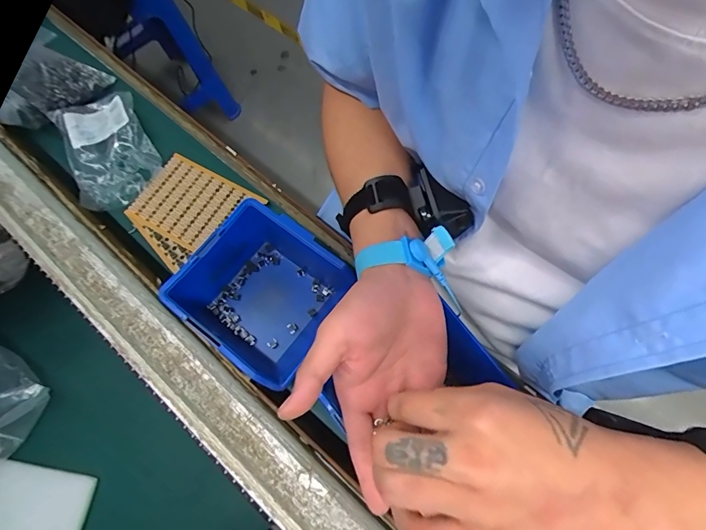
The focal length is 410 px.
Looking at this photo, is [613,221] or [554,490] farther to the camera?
[613,221]

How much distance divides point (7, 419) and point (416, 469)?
411 mm

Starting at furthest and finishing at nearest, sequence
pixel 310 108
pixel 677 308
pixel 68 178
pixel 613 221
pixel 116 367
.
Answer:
1. pixel 310 108
2. pixel 68 178
3. pixel 116 367
4. pixel 613 221
5. pixel 677 308

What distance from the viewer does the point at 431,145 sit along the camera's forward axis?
306 mm

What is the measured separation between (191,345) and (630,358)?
30.0cm

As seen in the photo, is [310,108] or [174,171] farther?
[310,108]

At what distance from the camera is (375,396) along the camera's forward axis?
0.938 ft

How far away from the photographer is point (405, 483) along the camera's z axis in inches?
8.38

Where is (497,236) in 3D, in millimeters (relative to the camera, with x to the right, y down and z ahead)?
(120, -24, 343)

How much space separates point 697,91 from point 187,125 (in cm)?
47.2

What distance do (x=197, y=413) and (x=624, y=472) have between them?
279 millimetres

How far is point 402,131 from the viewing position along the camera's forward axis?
1.107 ft

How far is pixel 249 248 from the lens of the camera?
0.412 metres

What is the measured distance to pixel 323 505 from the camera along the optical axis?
0.961 feet

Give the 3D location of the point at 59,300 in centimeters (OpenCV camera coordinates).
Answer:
(-26.7, 3.3, 37.6)

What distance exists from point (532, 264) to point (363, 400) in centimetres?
17.4

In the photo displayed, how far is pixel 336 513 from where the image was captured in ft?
0.954

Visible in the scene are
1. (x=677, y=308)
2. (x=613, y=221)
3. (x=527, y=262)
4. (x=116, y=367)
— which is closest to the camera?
(x=677, y=308)

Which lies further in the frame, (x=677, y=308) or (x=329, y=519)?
(x=329, y=519)

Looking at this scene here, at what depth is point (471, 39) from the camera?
221mm

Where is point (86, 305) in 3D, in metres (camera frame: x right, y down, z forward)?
(-0.226, 0.034, 0.351)

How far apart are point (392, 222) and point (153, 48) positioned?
136.6 centimetres

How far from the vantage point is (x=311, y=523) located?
289 millimetres
